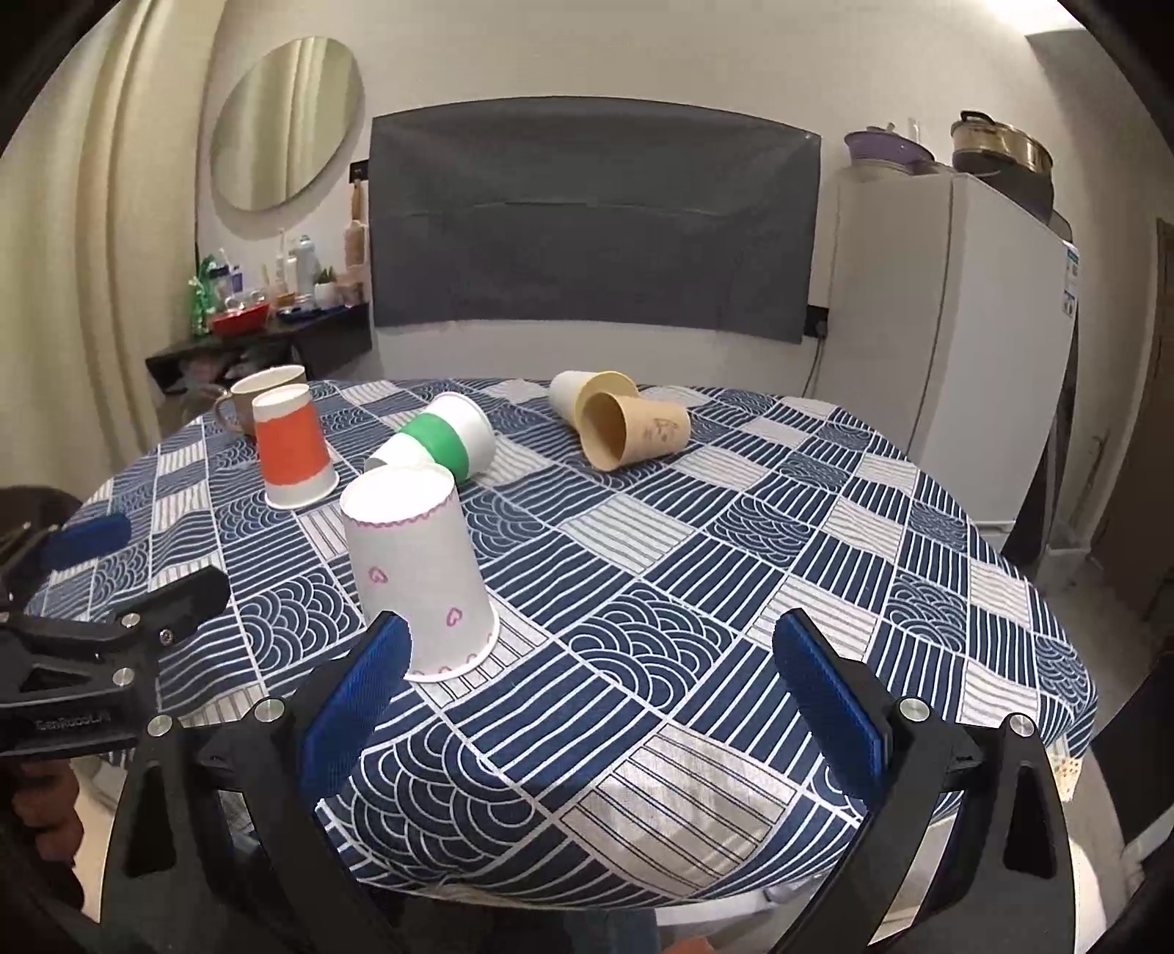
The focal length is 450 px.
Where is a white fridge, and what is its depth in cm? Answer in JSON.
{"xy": [952, 312], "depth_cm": 55.8}
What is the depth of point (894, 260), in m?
0.709
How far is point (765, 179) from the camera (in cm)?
86.6
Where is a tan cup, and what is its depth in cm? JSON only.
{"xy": [609, 419], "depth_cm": 41.6}
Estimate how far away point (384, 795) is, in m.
0.141
